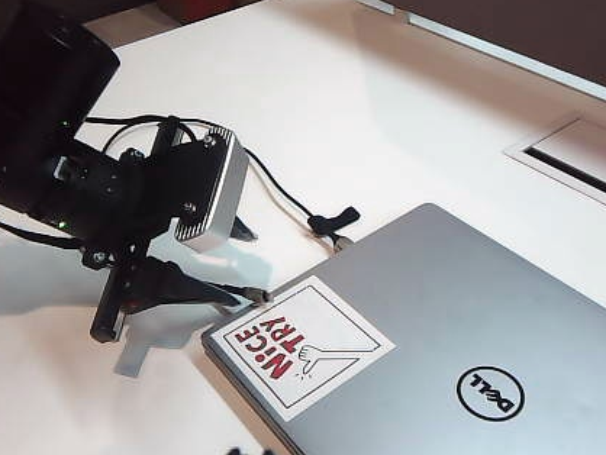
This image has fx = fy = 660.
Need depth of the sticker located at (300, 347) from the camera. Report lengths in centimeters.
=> Around 44.2 centimeters
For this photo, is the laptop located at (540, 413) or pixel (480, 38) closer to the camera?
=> The laptop located at (540, 413)
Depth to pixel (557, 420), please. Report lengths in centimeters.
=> Around 38.8 centimeters
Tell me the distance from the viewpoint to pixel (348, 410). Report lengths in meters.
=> Around 0.402 meters
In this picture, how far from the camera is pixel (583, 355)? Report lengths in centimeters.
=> Around 42.2 centimeters
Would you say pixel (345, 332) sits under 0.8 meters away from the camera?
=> Yes
